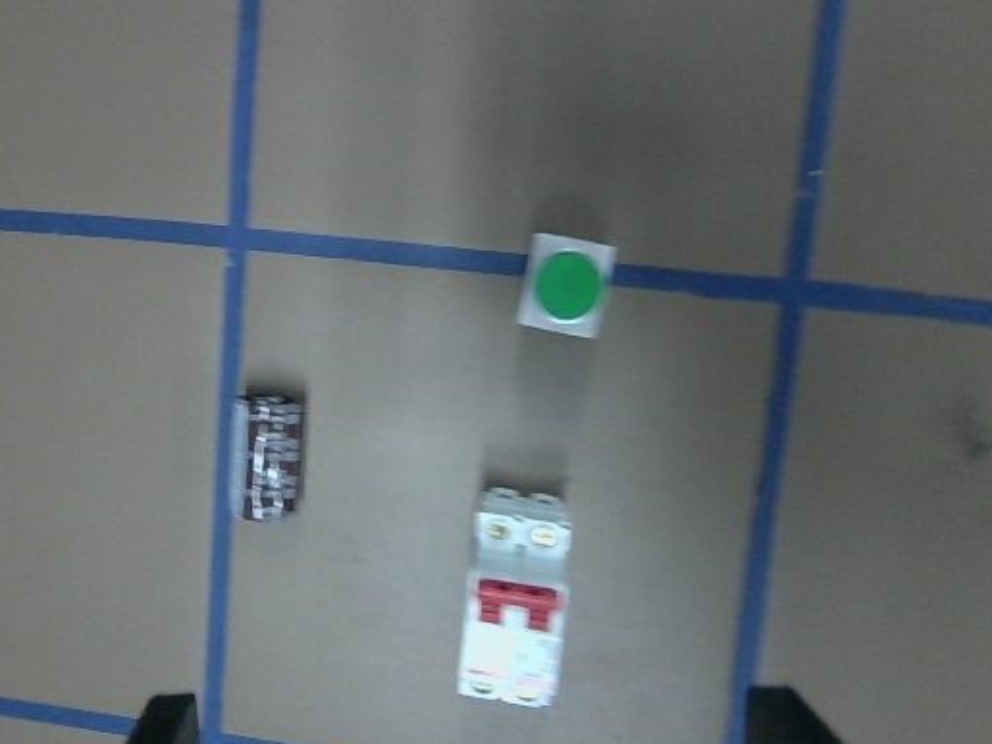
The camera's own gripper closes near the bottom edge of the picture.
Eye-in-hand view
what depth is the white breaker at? approx. 35.2 cm
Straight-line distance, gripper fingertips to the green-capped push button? approx. 21.7 cm
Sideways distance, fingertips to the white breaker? 3.5 cm right
